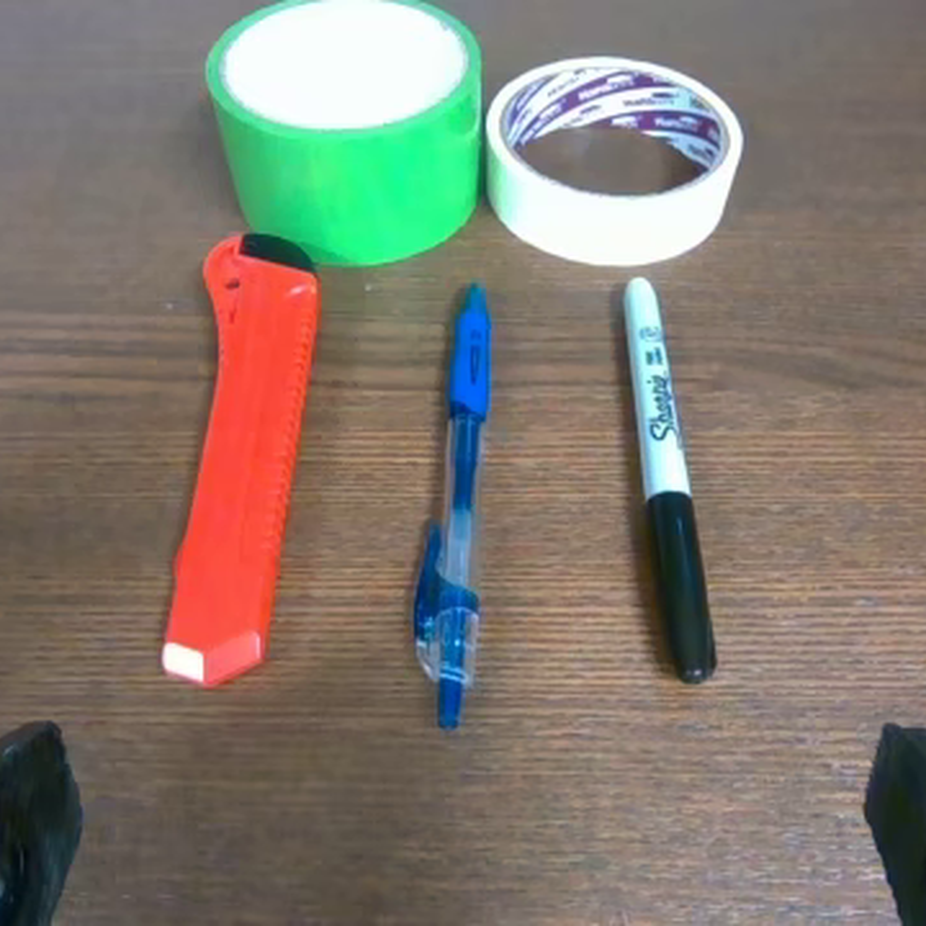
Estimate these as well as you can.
which direction should the robot hand go, and how much, to face the white tape roll at (603, 230) straight on
Report lengths in mm. Use signs: + is left and up.

-40, 25

how far till the fingertips are even with the orange cutter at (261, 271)
Report lengths in mm.

191

Which of the green tape roll at (358, 183) and the black marker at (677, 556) sits nearer to my fingertips?

black marker

How far laterally do the gripper fingers have to travel to be aligned with the orange cutter? Report lengths in mm. Positive means left.

70

My fingers vs the blue pen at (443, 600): how far apart, left to right? Report lengths in mm. Use signs: + is left.

9

What is the forward (approach-axis) distance from the jaw tips to the white tape roll at (603, 230)? Report lengths in mm.

213

